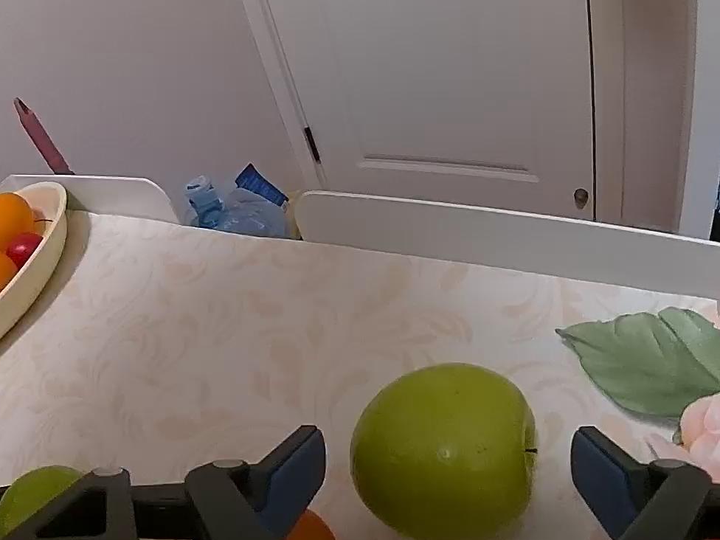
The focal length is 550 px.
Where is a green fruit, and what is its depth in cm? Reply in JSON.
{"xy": [442, 450], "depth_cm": 12.1}
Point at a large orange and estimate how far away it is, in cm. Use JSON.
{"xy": [4, 217], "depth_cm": 31.9}
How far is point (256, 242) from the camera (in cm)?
29.0
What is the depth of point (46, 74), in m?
0.76
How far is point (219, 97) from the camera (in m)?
1.18
